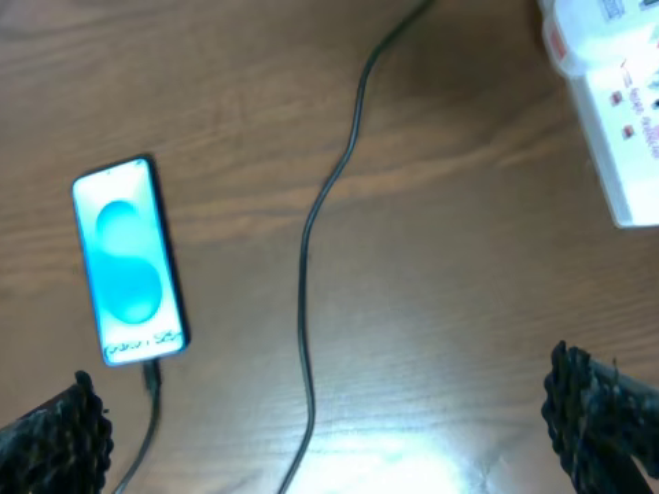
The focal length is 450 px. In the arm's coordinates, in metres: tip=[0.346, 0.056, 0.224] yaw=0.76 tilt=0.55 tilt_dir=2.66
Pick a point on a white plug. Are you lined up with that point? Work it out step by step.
White plug: at (621, 48)
Going straight down, the gripper lands at: (374, 322)
Gap right in the image ≈ 0.144 m
Gap up in the image ≈ 0.161 m
Image right, in the arm's axes = (cos(yaw), sin(yaw)) = (cos(0.76), sin(0.76)) = (0.725, 0.689)
Image up, in the arm's axes = (-sin(yaw), cos(yaw)) = (-0.689, 0.725)
Move = gap right * image right + gap up * image up = 0.144 * (0.725, 0.689) + 0.161 * (-0.689, 0.725) = (-0.007, 0.216) m
Goal = tip + move = (0.346, 0.056) + (-0.007, 0.216) = (0.339, 0.272) m
Distance to move = sqrt((-0.007)^2 + 0.216^2) = 0.216 m
Lined up (within 0.02 m)? 0.216 >= 0.02, so no
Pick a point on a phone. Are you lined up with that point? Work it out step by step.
Phone: at (117, 198)
Going straight down, the gripper lands at: (374, 322)
Gap right in the image ≈ -0.205 m
Gap up in the image ≈ 0.097 m
Image right, in the arm's axes = (cos(yaw), sin(yaw)) = (cos(0.76), sin(0.76)) = (0.725, 0.689)
Image up, in the arm's axes = (-sin(yaw), cos(yaw)) = (-0.689, 0.725)
Move = gap right * image right + gap up * image up = -0.205 * (0.725, 0.689) + 0.097 * (-0.689, 0.725) = (-0.215, -0.071) m
Goal = tip + move = (0.346, 0.056) + (-0.215, -0.071) = (0.131, -0.015) m
Distance to move = sqrt((-0.215)^2 + (-0.071)^2) = 0.226 m
Lined up (within 0.02 m)? 0.226 >= 0.02, so no
